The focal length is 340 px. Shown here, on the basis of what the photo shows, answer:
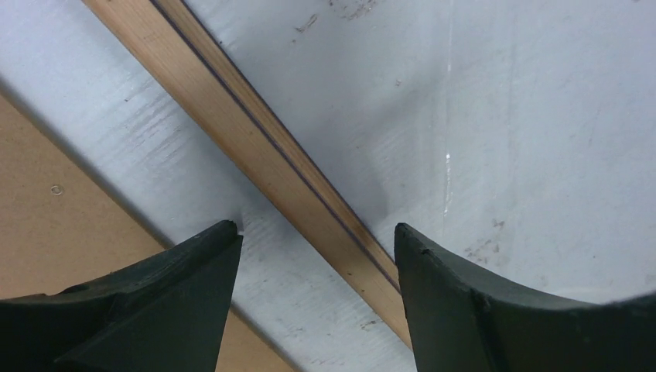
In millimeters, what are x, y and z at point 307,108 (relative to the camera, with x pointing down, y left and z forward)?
(-32, 7, 133)

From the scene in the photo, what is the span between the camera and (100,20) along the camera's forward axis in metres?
0.109

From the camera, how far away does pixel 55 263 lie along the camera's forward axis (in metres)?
0.141

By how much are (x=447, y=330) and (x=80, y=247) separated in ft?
0.480

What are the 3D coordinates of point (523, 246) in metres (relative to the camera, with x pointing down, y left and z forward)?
(0.031, -0.108, 0.182)

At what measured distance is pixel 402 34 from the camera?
12.6 centimetres

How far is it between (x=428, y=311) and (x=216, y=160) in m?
0.096

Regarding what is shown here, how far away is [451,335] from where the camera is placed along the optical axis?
0.078m

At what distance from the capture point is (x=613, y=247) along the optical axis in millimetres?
194

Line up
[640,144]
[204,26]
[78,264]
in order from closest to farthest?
1. [204,26]
2. [78,264]
3. [640,144]

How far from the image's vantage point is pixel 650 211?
0.610ft

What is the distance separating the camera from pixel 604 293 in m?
0.210

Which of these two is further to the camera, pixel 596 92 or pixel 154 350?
pixel 596 92

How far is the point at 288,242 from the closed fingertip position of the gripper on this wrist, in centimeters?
1.7

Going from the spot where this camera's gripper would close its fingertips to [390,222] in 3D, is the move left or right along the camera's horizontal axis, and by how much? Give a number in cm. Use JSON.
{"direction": "right", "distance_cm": 3.6}

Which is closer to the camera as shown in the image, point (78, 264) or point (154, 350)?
point (154, 350)

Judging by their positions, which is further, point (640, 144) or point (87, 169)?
point (640, 144)

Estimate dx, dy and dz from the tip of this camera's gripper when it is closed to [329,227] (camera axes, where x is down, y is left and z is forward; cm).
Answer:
(0.0, -0.7, 0.4)

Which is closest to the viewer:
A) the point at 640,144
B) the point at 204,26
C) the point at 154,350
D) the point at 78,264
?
the point at 154,350

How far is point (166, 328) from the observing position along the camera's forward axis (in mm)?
82

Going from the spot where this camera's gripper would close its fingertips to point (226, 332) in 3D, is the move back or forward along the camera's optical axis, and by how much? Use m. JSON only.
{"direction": "forward", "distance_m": 0.023}

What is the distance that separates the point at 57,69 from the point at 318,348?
0.177 meters

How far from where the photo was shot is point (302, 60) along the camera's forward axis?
0.410 feet

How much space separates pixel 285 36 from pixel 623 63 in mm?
147

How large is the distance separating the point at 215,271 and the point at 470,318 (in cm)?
8.3

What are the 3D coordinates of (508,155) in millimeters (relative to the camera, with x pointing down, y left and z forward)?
(-16, -86, 156)

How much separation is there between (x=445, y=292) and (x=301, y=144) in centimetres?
8.2
